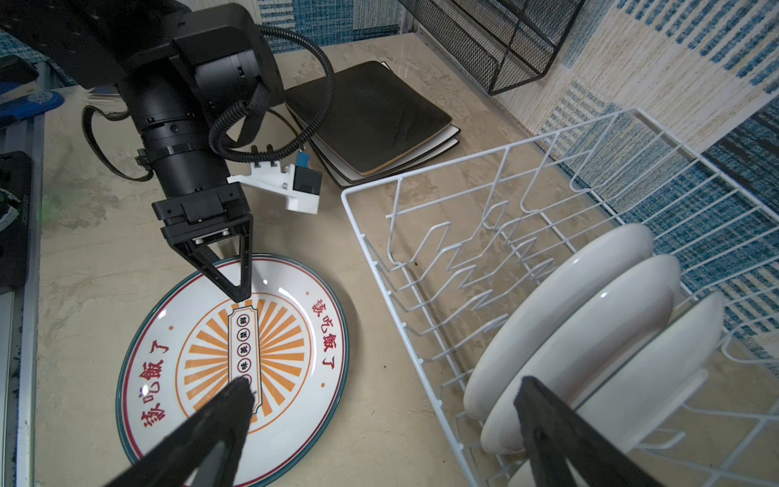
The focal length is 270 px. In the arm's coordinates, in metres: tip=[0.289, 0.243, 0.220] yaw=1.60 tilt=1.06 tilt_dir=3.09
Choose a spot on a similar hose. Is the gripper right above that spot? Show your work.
Similar hose: at (258, 104)
Spot straight below the gripper: (354, 423)
Gap right in the image ≈ -0.095 m
Gap up in the image ≈ 0.198 m
Image right, in the arm's axes = (cos(yaw), sin(yaw)) = (cos(1.60), sin(1.60)) = (-0.029, 1.000)
Image up, in the arm's axes = (-sin(yaw), cos(yaw)) = (-1.000, -0.029)
Move = gap right × image right + gap up × image up = -0.095 × (-0.029, 1.000) + 0.198 × (-1.000, -0.029) = (-0.195, -0.101) m
Goal = tip + move = (0.289, 0.243) + (-0.195, -0.101) = (0.094, 0.142) m
Length of the move = √((-0.195)² + (-0.101)²) = 0.220 m
Lined up (within 0.02 m)? 0.220 ≥ 0.02, so no
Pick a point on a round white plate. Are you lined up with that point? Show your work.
Round white plate: at (277, 339)
Spot straight below the gripper: (354, 423)
Gap right in the image ≈ -0.084 m
Gap up in the image ≈ 0.069 m
Image right, in the arm's axes = (cos(yaw), sin(yaw)) = (cos(1.60), sin(1.60)) = (-0.029, 1.000)
Image up, in the arm's axes = (-sin(yaw), cos(yaw)) = (-1.000, -0.029)
Move = gap right × image right + gap up × image up = -0.084 × (-0.029, 1.000) + 0.069 × (-1.000, -0.029) = (-0.067, -0.086) m
Goal = tip + move = (0.289, 0.243) + (-0.067, -0.086) = (0.222, 0.157) m
Length of the move = √((-0.067)² + (-0.086)²) = 0.109 m
Lined up (within 0.02 m)? 0.109 ≥ 0.02, so no
